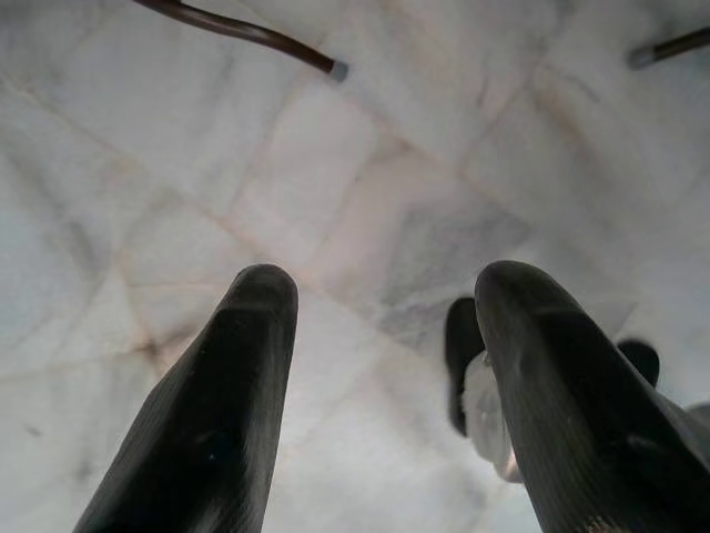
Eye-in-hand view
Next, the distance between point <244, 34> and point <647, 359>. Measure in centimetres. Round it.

I get 70 cm.

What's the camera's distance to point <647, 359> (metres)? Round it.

Close to 0.63 m.

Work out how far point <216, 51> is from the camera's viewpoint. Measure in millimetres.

About 691 mm from the camera.

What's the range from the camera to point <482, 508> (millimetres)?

It's about 645 mm away.

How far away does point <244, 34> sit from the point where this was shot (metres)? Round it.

The camera is 0.57 m from point <244, 34>.

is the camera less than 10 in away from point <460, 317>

no

